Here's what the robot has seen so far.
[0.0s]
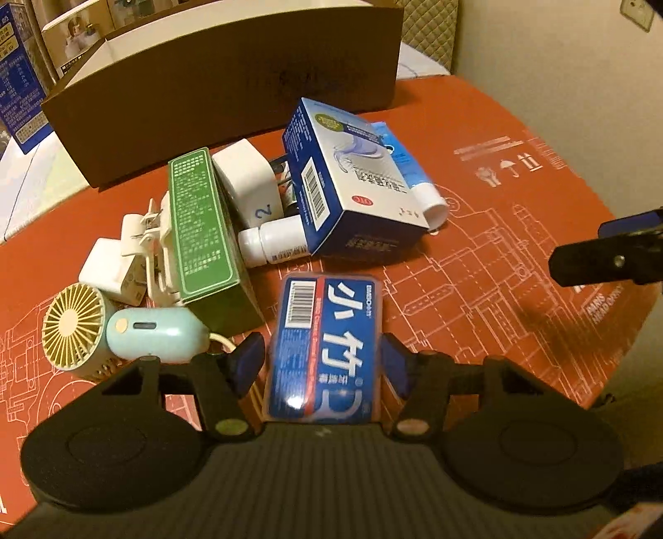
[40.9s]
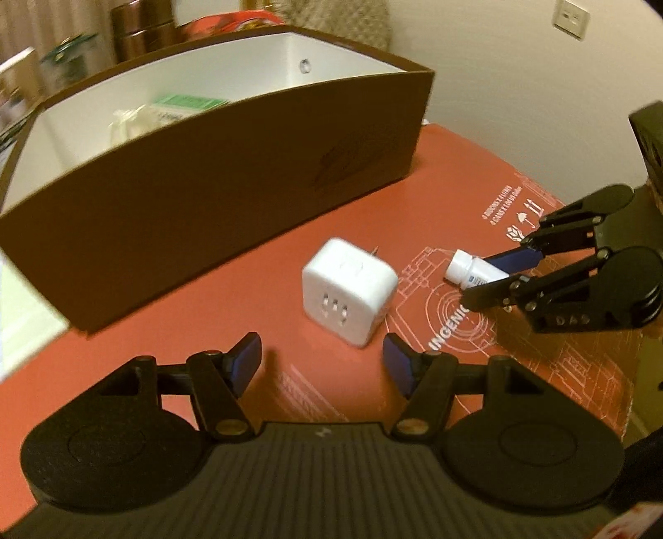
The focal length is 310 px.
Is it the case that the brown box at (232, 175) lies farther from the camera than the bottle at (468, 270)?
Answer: No.
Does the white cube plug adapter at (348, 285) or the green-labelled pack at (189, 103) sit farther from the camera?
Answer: the green-labelled pack
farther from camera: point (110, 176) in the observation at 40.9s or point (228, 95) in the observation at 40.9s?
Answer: Looks like point (228, 95) in the observation at 40.9s.
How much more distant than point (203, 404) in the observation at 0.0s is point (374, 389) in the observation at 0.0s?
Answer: Depth difference is 2.3 inches.
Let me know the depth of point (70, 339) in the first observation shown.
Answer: It's roughly 5.7 inches from the lens.
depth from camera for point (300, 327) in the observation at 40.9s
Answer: Its depth is about 8.0 inches.
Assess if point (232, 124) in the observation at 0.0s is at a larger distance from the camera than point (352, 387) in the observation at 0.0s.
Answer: Yes.
